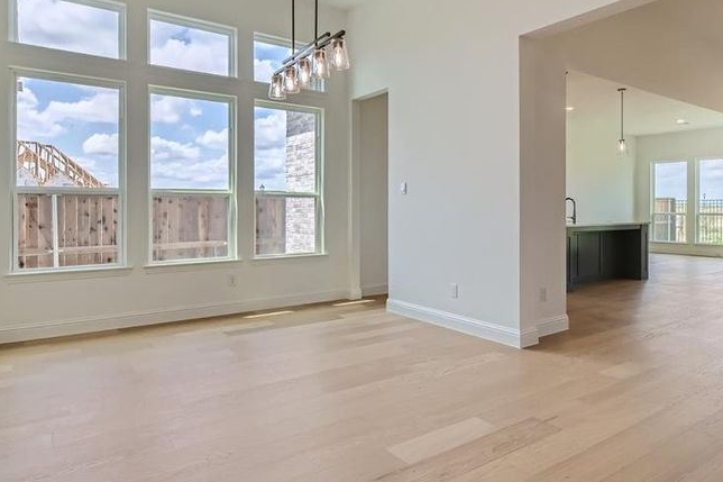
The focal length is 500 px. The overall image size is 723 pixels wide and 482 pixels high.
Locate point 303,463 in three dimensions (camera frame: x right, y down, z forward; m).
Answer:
(-0.24, 0.94, 2.20)

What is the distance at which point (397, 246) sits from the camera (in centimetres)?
523

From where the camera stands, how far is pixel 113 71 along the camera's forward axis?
4.63 meters

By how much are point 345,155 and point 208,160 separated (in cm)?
158

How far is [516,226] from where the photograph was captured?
3.86 metres

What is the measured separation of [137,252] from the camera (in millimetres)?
4837

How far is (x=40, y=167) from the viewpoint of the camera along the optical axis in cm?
446

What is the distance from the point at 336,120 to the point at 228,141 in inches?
50.7

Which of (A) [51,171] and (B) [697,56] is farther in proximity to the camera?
(B) [697,56]

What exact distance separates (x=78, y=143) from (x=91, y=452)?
10.3 feet

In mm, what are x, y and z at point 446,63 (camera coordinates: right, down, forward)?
(788, -1641, 4483)

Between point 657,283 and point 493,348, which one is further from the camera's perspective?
point 657,283

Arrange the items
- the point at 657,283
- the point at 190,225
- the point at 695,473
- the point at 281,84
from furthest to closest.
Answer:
the point at 657,283, the point at 190,225, the point at 281,84, the point at 695,473

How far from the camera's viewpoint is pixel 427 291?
4.84 metres

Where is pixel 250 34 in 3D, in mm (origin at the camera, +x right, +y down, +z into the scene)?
(-1162, -2196, 5270)

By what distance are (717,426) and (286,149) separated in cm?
462

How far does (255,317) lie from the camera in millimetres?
5154

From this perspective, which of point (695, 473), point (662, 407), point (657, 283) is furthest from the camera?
point (657, 283)

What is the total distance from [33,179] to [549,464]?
4.52 m

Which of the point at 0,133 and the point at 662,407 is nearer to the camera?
the point at 662,407

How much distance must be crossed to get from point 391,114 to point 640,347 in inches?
125

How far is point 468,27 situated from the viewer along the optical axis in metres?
4.21

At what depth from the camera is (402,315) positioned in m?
5.11
